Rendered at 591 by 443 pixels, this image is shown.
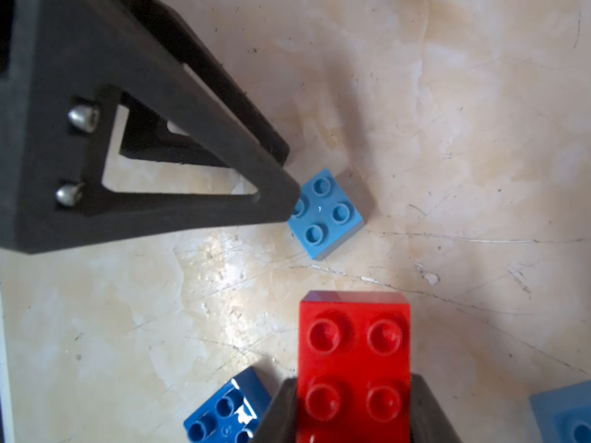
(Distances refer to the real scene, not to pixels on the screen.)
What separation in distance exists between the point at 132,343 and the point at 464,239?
19.2 centimetres

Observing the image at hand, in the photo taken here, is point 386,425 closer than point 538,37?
Yes

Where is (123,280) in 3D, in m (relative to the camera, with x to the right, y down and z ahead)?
(-0.098, 0.033, 0.195)

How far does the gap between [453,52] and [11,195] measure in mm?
198

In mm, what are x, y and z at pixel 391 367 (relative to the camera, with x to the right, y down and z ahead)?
(26, 37, 77)

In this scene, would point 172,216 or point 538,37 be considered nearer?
point 172,216

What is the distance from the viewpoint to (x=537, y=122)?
14.4 cm

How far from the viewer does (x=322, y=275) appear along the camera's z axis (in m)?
0.163

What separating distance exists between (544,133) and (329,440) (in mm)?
173

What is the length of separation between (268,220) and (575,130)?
0.167 meters

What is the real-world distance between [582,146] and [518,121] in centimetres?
3.5

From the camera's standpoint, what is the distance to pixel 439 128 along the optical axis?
15.9 centimetres

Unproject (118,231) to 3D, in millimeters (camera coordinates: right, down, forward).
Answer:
(-53, 3, 103)

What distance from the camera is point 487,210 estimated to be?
14.4cm

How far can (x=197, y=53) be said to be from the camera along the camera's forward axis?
5.80 inches

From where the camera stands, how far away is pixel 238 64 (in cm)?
20.2

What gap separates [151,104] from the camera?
8.8cm

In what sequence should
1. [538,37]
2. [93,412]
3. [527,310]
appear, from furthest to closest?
[93,412], [538,37], [527,310]

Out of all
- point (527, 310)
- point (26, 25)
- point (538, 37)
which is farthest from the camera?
point (538, 37)

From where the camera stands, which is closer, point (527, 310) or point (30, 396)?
point (527, 310)

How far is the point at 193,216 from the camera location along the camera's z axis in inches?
4.33

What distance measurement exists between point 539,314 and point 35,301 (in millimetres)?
284

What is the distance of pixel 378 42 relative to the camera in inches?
7.04
